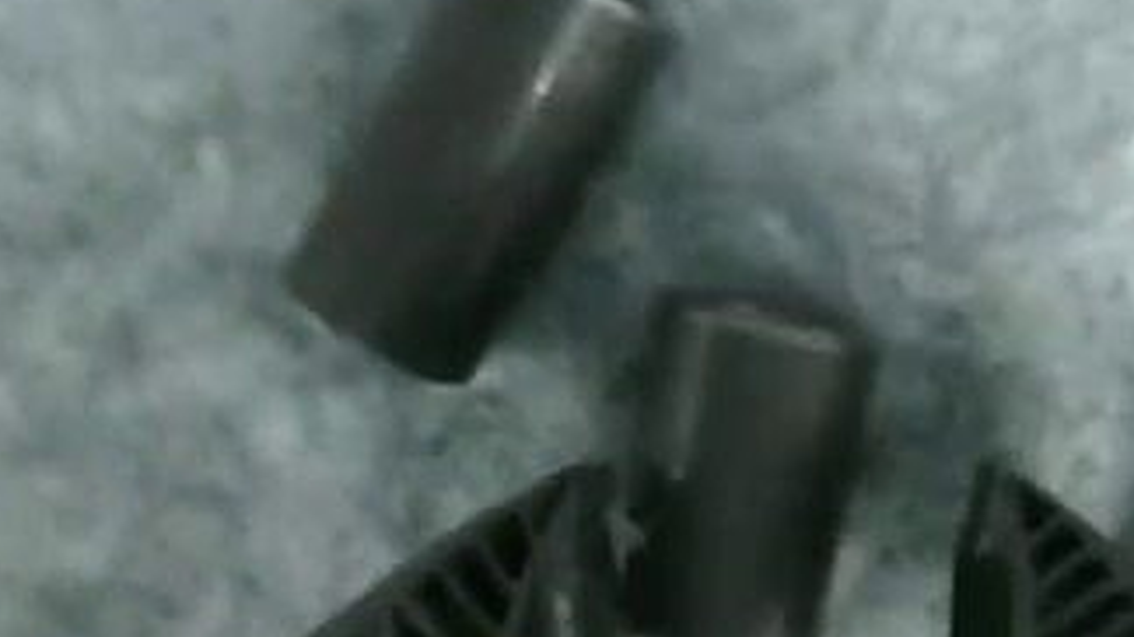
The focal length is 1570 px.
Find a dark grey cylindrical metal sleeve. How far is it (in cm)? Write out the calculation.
Location: (526, 71)
Edges: (376, 101), (573, 214)
Size in the image = √((573 − 376)² + (214 − 101)²) = 227 px
Physical size ≈ 1.8 cm
Distance from the camera = focal length × physical size ÷ size in the image = 1570 × 1.8 ÷ 227 = 12.4 cm
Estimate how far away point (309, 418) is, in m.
0.137
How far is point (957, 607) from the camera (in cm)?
11.6
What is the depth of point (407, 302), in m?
0.121
